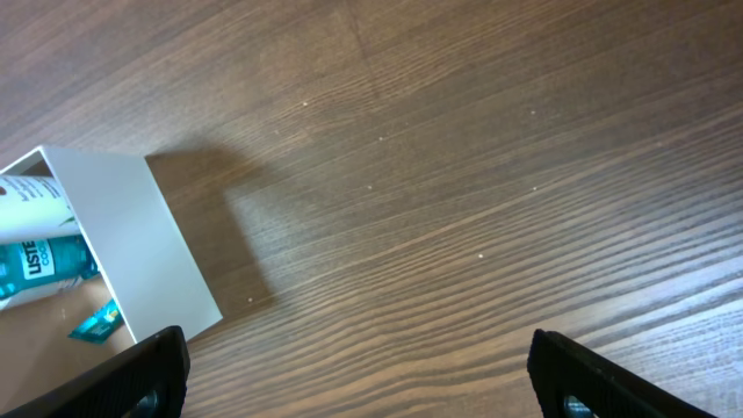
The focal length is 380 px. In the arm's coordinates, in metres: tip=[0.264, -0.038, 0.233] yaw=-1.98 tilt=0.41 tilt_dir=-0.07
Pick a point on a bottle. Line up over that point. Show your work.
Bottle: pixel (37, 216)
Spot straight below the gripper: (409, 236)
Gap right in the image ≈ -0.266 m
Gap up in the image ≈ 0.020 m
Image right, in the arm's axes = (cos(yaw), sin(yaw)) = (cos(-1.98), sin(-1.98)) = (-0.398, -0.917)
Image up, in the arm's axes = (-sin(yaw), cos(yaw)) = (0.917, -0.398)
Move = gap right × image right + gap up × image up = -0.266 × (-0.398, -0.917) + 0.020 × (0.917, -0.398) = (0.124, 0.236) m
Target = tip + move = (0.264, -0.038) + (0.124, 0.236) = (0.388, 0.198) m
Length of the move = √(0.124² + 0.236²) = 0.267 m
Lined up to begin with (within 0.02 m)? 0.267 ≥ 0.02, so no
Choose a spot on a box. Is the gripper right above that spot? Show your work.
Box: pixel (153, 280)
Spot straight below the gripper: (409, 236)
Gap right in the image ≈ -0.211 m
Gap up in the image ≈ -0.036 m
Image right, in the arm's axes = (cos(yaw), sin(yaw)) = (cos(-1.98), sin(-1.98)) = (-0.398, -0.917)
Image up, in the arm's axes = (-sin(yaw), cos(yaw)) = (0.917, -0.398)
Move = gap right × image right + gap up × image up = -0.211 × (-0.398, -0.917) + (-0.036) × (0.917, -0.398) = (0.051, 0.208) m
Target = tip + move = (0.264, -0.038) + (0.051, 0.208) = (0.315, 0.170) m
Length of the move = √(0.051² + 0.208²) = 0.214 m
Lined up (within 0.02 m)? 0.214 ≥ 0.02, so no
